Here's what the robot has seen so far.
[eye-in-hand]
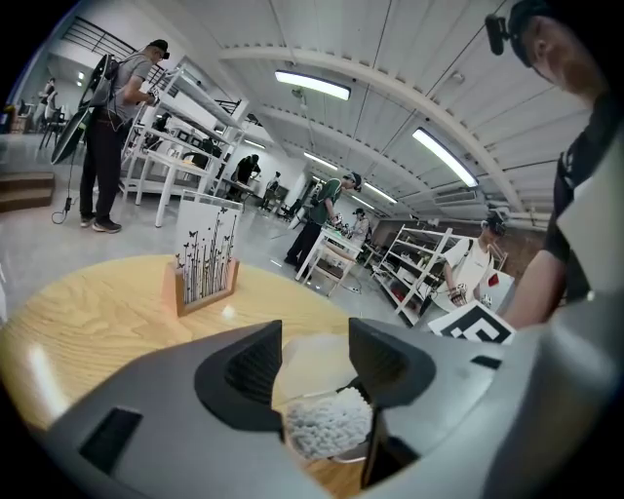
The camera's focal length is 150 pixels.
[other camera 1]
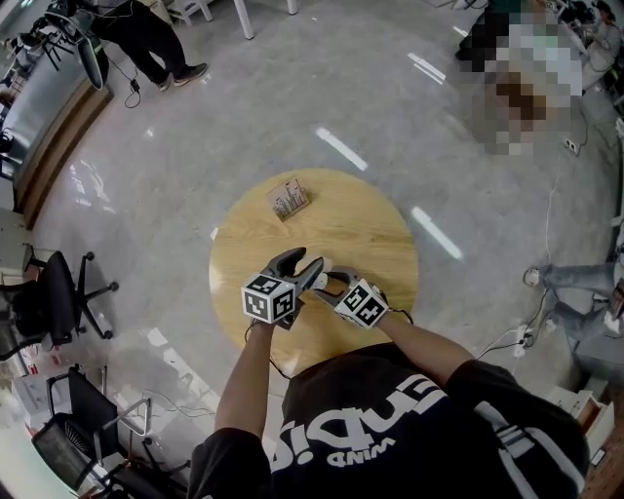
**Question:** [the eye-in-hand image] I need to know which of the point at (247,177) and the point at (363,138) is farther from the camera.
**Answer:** The more distant is the point at (247,177).

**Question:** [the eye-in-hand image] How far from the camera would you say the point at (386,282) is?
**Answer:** Looks like 3.55 m.

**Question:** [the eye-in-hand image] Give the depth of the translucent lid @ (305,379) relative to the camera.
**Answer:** Somewhere near 0.16 m.

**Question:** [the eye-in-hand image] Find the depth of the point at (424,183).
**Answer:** Close to 2.90 m.

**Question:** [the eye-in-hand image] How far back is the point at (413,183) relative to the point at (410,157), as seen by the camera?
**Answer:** That's about 0.58 m.

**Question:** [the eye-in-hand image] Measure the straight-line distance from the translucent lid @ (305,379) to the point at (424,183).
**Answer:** I get 4.22 m.

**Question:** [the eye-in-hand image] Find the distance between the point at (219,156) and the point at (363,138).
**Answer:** My estimate is 3.16 m.

